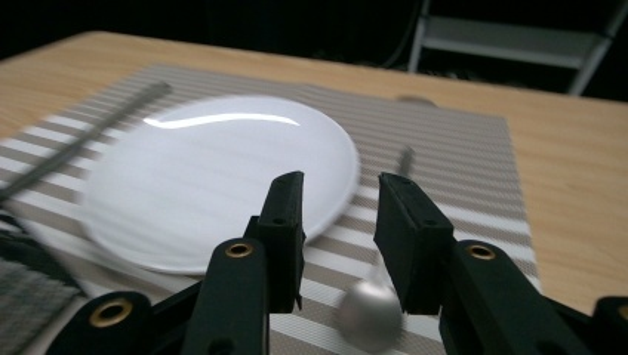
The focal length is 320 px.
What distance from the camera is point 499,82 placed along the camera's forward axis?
181.4cm

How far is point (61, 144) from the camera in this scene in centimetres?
29.4

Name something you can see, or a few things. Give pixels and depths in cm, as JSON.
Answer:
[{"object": "spoon", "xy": [375, 301], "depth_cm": 17.2}]

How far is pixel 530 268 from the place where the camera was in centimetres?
19.4

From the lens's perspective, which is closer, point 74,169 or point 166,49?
point 74,169

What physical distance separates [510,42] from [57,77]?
5.455ft

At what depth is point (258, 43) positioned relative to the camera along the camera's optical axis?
1450mm

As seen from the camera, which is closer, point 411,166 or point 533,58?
point 411,166

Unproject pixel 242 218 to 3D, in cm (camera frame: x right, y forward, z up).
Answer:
(-4.8, 21.9, -2.8)

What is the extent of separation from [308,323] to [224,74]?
33.7cm

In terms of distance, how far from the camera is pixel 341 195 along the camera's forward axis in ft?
0.714

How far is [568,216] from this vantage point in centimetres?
22.7

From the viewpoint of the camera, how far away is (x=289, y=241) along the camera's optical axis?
0.073 m

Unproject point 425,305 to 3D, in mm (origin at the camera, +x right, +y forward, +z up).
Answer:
(27, 77, -31)

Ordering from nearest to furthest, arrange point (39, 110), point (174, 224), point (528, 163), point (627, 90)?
point (174, 224), point (528, 163), point (39, 110), point (627, 90)

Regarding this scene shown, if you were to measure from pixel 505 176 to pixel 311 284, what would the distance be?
0.602 ft

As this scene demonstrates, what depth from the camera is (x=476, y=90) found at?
0.378 metres

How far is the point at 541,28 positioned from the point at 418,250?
1.770 m
